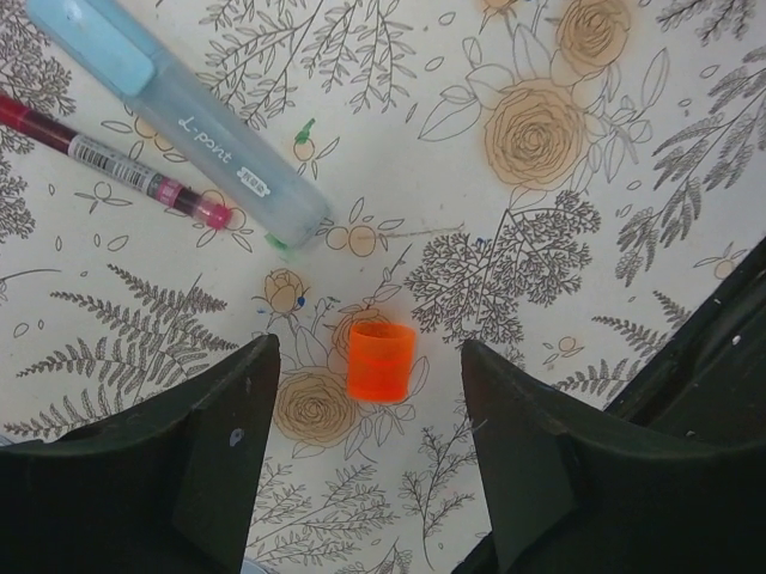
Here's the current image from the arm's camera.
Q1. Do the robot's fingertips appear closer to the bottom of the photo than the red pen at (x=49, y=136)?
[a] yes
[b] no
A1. [a] yes

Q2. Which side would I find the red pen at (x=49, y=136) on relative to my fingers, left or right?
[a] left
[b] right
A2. [a] left

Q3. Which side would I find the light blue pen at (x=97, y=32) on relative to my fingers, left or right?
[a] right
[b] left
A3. [b] left

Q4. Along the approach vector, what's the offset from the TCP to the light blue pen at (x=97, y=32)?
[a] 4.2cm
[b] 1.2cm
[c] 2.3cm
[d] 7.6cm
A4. [d] 7.6cm

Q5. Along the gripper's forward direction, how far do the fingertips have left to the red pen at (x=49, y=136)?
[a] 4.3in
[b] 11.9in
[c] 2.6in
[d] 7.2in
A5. [c] 2.6in

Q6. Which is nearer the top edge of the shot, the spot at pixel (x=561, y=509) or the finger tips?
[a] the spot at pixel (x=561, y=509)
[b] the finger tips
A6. [b] the finger tips

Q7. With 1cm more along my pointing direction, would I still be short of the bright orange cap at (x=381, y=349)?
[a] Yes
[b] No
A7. [a] Yes

